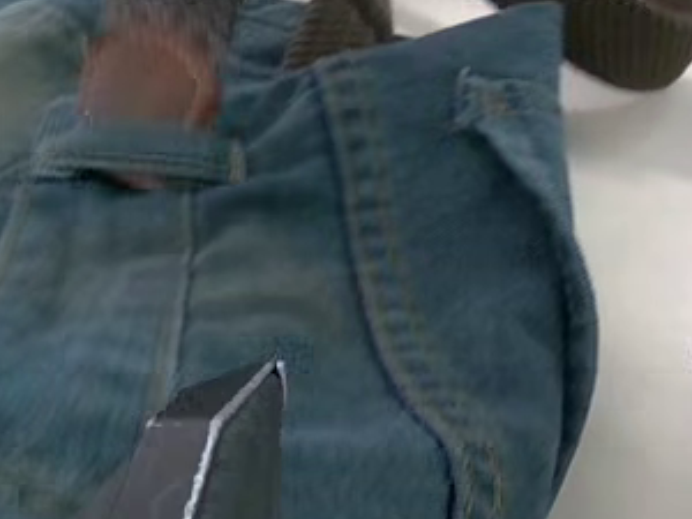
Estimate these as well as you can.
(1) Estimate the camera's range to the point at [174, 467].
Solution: 7.2 cm
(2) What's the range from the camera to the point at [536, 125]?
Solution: 22.8 cm
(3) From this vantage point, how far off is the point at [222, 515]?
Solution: 7.1 cm
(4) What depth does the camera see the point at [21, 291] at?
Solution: 19.6 cm
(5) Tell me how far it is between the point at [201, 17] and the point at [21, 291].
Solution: 7.8 cm
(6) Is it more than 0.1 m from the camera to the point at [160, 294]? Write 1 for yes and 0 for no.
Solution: 1
